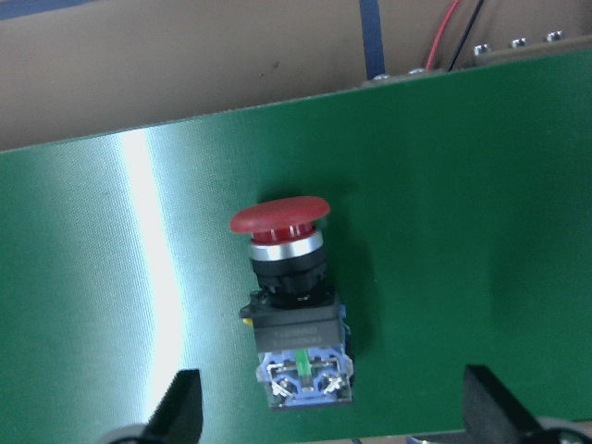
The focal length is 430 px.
I'd like the distance from the camera to the red-capped button at (x=291, y=311). Report lengths in inches. Round it. 7 in, roughly.
I'd like the distance from the camera to the green belt at (x=462, y=184). Report lengths in inches. Round it. 7 in, roughly.
I'd like the distance from the camera to the spot at (x=397, y=289). Report lengths in inches. Round it. 8 in, roughly.
I'd like the distance from the camera to the spot at (x=311, y=174). Report lengths in inches. Round it. 7 in, roughly.
I'd like the distance from the camera to the spot at (x=250, y=104). Report lengths in inches. Round it. 10 in, roughly.
I'd like the distance from the camera to the spot at (x=62, y=35). Report lengths in inches. Round it. 10 in, roughly.
i need the depth for the spot at (x=555, y=164)
Report lengths in inches. Round it. Somewhere near 7 in.
please estimate depth for the spot at (x=383, y=233)
Report lengths in inches. Round it. Roughly 7 in from the viewpoint.
